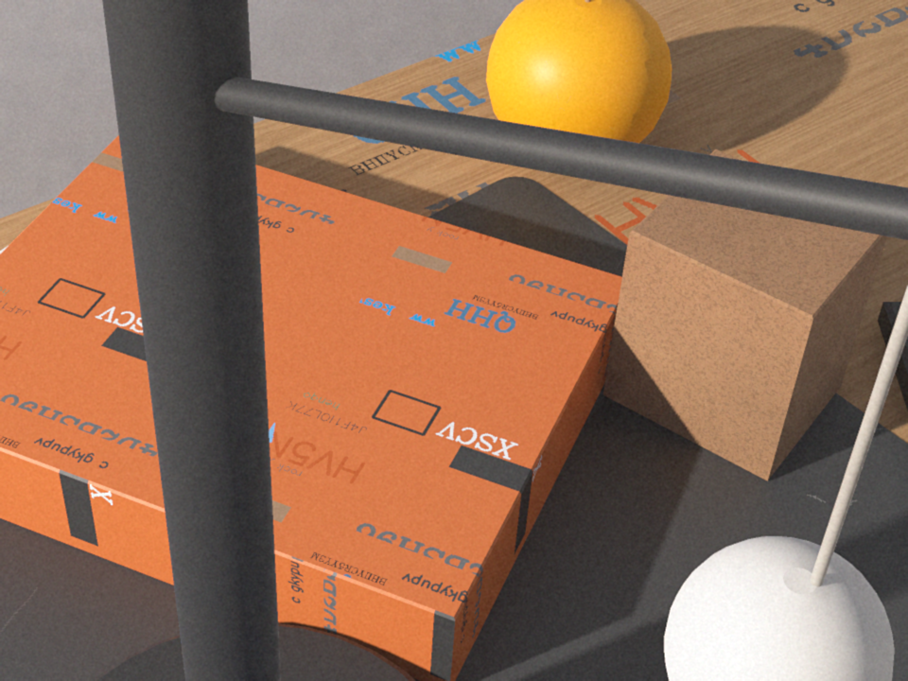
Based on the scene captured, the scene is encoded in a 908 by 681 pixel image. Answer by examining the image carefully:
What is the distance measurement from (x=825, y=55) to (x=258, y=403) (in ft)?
1.717

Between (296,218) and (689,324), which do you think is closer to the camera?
(689,324)

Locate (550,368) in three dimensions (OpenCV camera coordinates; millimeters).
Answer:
(34, 10, 550)

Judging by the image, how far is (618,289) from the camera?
0.581 m

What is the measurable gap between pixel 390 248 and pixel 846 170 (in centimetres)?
23.4

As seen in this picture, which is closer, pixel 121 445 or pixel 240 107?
pixel 240 107

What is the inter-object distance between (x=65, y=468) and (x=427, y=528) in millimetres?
118

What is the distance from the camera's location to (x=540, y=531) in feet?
1.794

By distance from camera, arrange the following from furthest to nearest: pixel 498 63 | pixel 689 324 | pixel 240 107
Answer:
pixel 498 63 > pixel 689 324 > pixel 240 107

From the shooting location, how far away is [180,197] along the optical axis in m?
0.279

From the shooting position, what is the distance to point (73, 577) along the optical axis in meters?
0.523

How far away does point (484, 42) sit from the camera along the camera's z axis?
768mm

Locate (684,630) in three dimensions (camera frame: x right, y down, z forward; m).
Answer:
(0.035, 0.044, 0.237)

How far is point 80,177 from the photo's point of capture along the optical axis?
61.4 cm

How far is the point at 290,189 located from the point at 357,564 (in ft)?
0.610

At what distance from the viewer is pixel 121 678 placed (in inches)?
18.87

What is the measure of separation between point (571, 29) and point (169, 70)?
1.343 ft

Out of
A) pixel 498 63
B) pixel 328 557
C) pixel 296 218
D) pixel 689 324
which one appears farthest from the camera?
pixel 498 63

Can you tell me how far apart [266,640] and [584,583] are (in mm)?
176

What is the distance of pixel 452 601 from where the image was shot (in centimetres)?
47.5

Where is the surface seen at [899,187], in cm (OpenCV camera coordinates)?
(5.3, -1.8, 18.6)

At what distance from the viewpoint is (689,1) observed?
2.637 ft

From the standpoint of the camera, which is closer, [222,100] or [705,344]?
[222,100]
